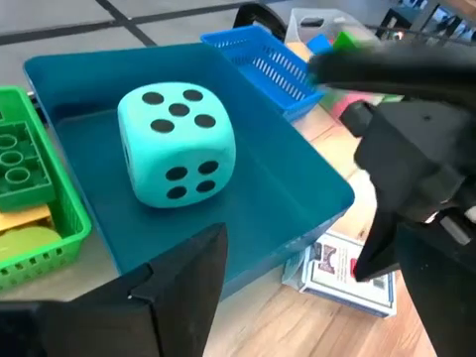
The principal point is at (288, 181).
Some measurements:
Position of the cyan dotted die w.r.t. the fingertips, camera axes x right, y down, z forward, in centimeters.
Answer:
-9.3, -5.9, 13.2
